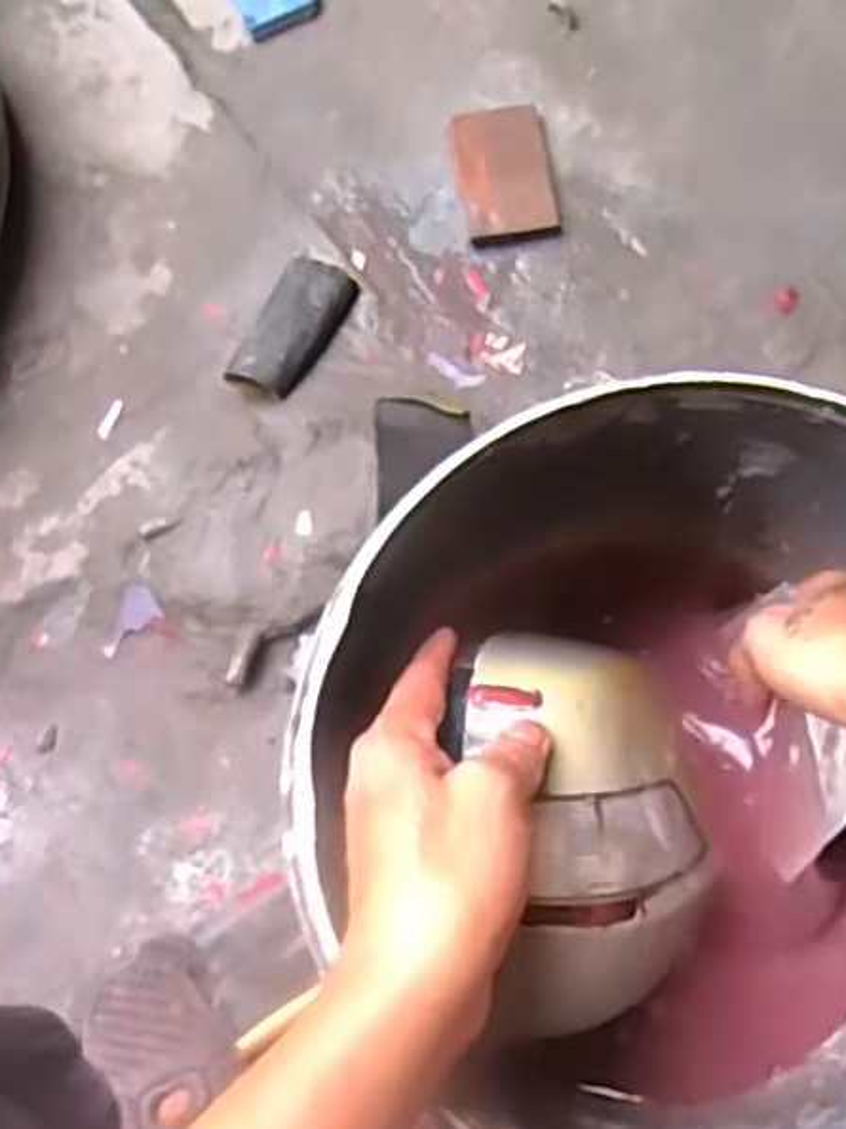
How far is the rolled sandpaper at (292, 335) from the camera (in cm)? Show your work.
Opposite edges: (333, 264), (258, 390)
True span ≈ 11.2 cm
Span in pixels = √((333 - 258)² + (390 - 264)²) = 147 px
Focal length ≈ 1110 px
Depth = focal length × true span / span in pixels = 1110 × 11.2 / 147 = 84.6 cm
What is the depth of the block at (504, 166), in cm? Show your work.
Opposite edges: (491, 108), (515, 241)
True span ≈ 10.8 cm
Span in pixels = √((515 - 491)² + (241 - 108)²) = 135 px
Depth = focal length × true span / span in pixels = 1110 × 10.8 / 135 = 88.8 cm
